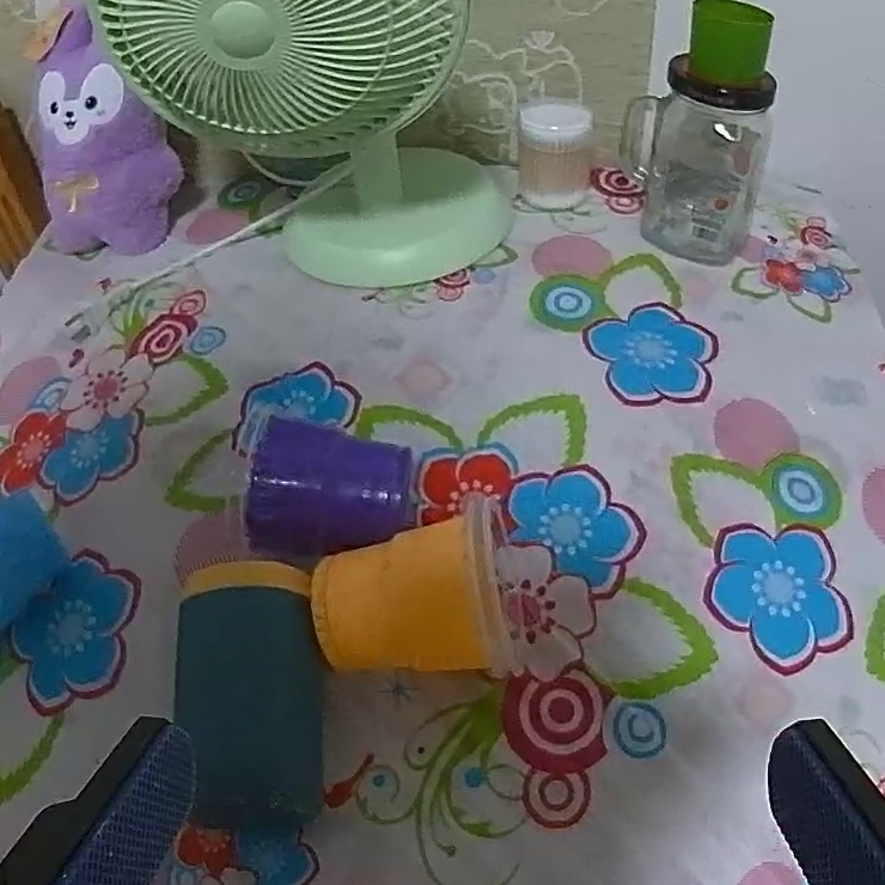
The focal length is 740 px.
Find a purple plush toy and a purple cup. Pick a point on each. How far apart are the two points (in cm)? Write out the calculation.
Purple plush toy: pixel (110, 170), depth ≈ 47.9 cm
Purple cup: pixel (322, 488), depth ≈ 33.0 cm
Difference across the image ≈ 34.1 cm
Depth difference = 47.9 - 33.0 = 14.9 cm
Straight-line distance = √(difference across the image² + depth difference²) = √(34.1² + 14.9²) = 37.2 cm
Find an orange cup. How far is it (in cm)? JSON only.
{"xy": [409, 602], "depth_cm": 29.3}
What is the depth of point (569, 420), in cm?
41.8
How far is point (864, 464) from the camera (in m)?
0.40
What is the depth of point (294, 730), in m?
0.28
